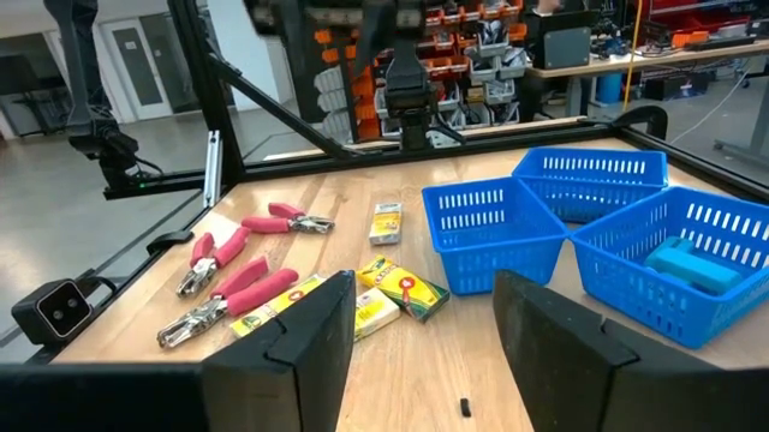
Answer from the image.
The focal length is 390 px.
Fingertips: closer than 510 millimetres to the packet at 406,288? yes
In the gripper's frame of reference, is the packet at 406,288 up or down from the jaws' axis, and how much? down 127 millimetres
